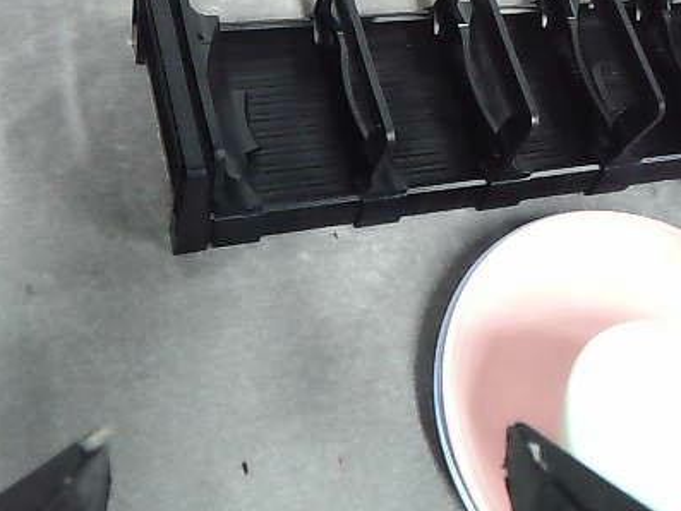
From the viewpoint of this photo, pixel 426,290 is 0.391 meters away.
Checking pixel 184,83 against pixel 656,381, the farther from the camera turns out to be pixel 656,381.
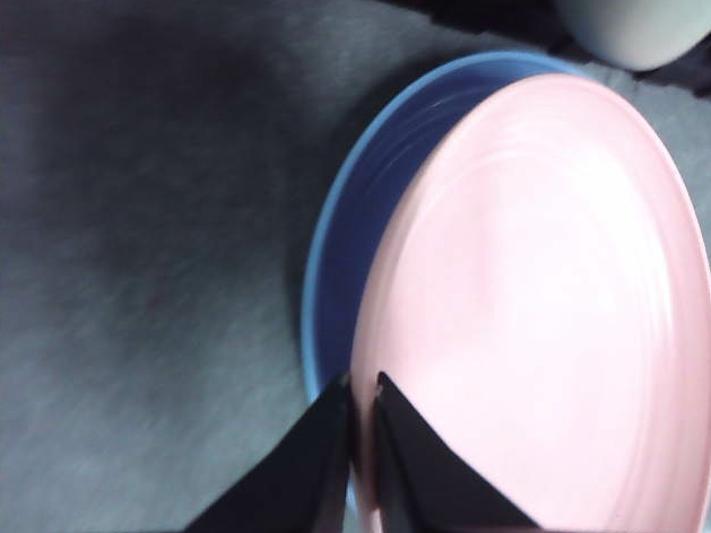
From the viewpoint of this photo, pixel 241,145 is 0.174 meters away.
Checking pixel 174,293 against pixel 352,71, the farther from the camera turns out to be pixel 352,71.
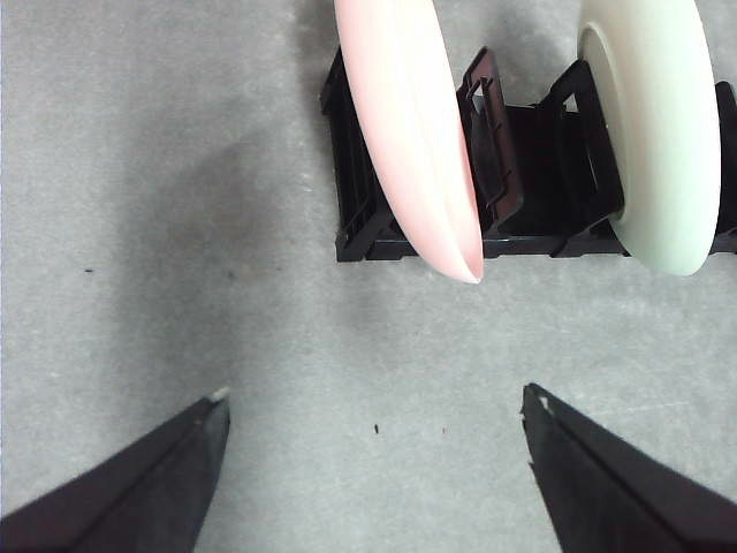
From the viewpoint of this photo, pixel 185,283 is 0.296 meters away.
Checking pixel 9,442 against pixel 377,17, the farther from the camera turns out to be pixel 9,442.
